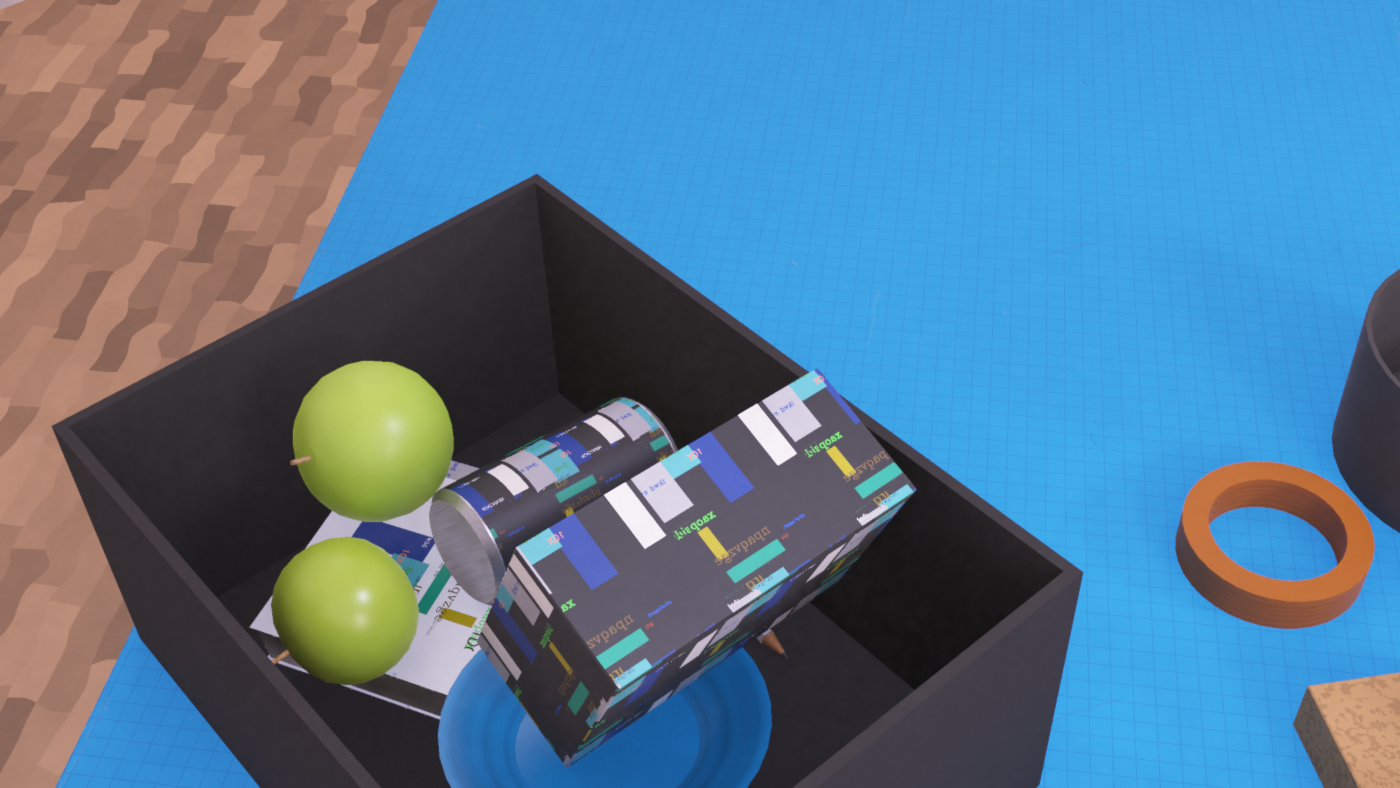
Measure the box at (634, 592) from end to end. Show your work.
Real size ≈ 20.0 cm
Opposite edges: (505, 682), (869, 432)
Apparent size = sqrt((869 - 505)^2 + (682 - 432)^2) = 442 px
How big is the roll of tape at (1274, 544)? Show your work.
Real size ≈ 10.3 cm
Opposite edges: (1180, 520), (1368, 569)
Apparent size = sqrt((1368 - 1180)^2 + (569 - 520)^2) = 194 px
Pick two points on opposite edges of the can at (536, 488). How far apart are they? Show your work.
Real size ≈ 13.0 cm
Opposite edges: (445, 564), (638, 403)
Apparent size = sqrt((638 - 445)^2 + (564 - 403)^2) = 251 px
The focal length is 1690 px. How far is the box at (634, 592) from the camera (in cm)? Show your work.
Distance = focal length * real size / apparent size = 1690 * 20.0 / 442 = 76.5 cm
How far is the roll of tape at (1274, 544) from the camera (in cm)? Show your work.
Distance = focal length * real size / apparent size = 1690 * 10.3 / 194 = 89.7 cm
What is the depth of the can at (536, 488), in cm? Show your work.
Distance = focal length * real size / apparent size = 1690 * 13.0 / 251 = 87.5 cm
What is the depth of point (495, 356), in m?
1.020
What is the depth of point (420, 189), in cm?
124.2
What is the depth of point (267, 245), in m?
2.317
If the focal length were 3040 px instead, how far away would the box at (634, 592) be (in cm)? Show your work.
Distance = focal length * real size / apparent size = 3040 * 20.0 / 442 = 137.6 cm
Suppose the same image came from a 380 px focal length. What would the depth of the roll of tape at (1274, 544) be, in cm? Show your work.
Distance = focal length * real size / apparent size = 380 * 10.3 / 194 = 20.2 cm
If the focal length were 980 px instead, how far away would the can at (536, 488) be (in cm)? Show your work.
Distance = focal length * real size / apparent size = 980 * 13.0 / 251 = 50.8 cm
